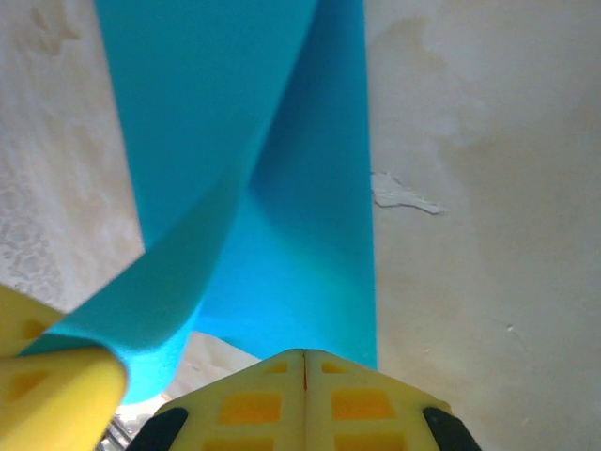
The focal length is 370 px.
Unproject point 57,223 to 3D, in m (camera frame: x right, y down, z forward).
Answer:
(-0.158, -0.004, 0.237)

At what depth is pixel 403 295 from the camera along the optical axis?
3.19 inches

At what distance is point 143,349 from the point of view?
0.078 m

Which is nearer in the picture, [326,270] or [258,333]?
[326,270]

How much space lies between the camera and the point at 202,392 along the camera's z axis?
70 millimetres

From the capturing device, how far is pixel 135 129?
13.4 centimetres

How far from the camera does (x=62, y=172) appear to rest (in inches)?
7.86

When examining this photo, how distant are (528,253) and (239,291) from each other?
86 millimetres

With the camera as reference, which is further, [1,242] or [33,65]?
[1,242]

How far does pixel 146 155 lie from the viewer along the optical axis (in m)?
0.135

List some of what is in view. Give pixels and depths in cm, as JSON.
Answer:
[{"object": "small white scrap", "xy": [404, 192], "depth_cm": 7.3}]

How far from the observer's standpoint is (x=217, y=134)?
0.105m

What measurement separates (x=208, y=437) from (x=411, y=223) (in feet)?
0.173

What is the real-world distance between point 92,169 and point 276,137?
123 millimetres

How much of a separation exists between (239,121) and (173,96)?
30 mm

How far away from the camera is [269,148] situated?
93 millimetres

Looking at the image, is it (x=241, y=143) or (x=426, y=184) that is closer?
(x=426, y=184)

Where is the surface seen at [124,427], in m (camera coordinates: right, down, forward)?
(-0.146, 0.163, 0.302)
